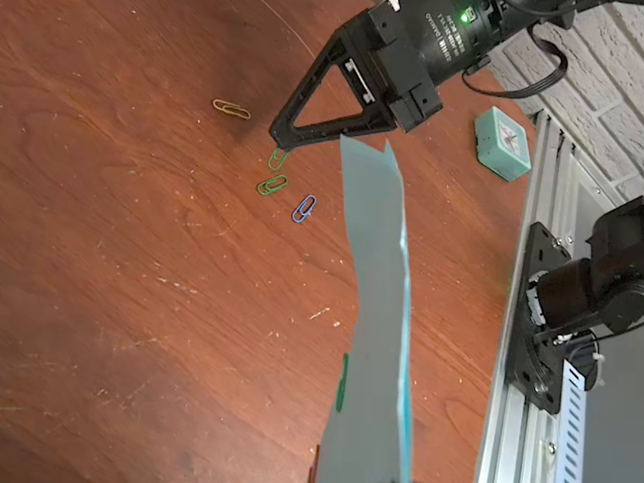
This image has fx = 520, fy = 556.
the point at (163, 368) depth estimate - 12 inches.
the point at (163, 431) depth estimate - 11 inches.
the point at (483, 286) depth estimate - 19 inches.
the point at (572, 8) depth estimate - 12 inches.
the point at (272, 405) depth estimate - 13 inches.
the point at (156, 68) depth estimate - 14 inches.
